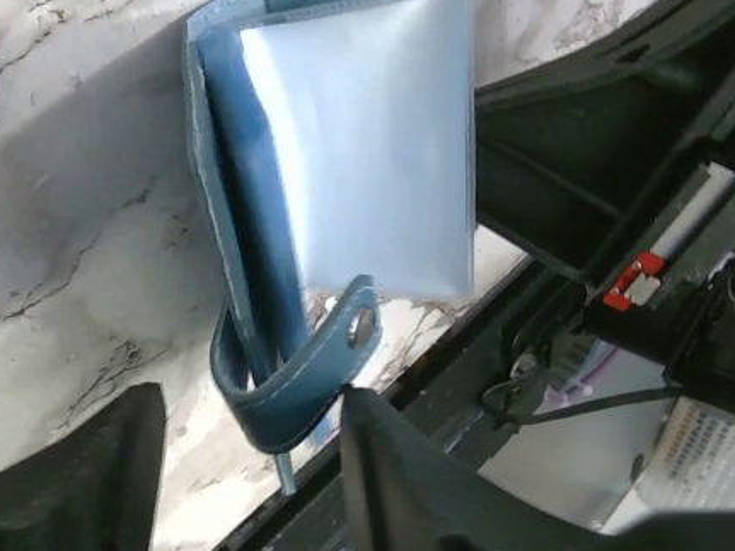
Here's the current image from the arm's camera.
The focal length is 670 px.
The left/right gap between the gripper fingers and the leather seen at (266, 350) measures 0.3 cm to the right.
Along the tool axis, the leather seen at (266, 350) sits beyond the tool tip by 1.6 cm.
